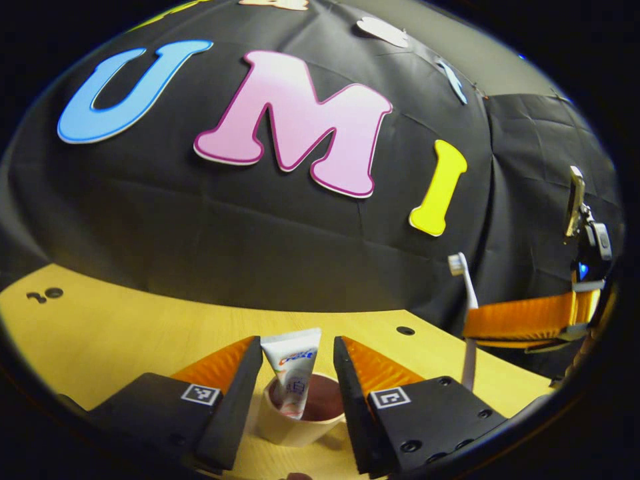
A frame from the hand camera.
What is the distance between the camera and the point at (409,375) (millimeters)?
80 mm.
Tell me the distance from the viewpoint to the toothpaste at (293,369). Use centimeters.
11.7 cm.
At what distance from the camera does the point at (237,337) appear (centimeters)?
30.8 cm.
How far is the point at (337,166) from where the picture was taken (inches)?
16.0 in.
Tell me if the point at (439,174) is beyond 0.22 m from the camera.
Yes.
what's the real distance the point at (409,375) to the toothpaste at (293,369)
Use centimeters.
7.6 cm.
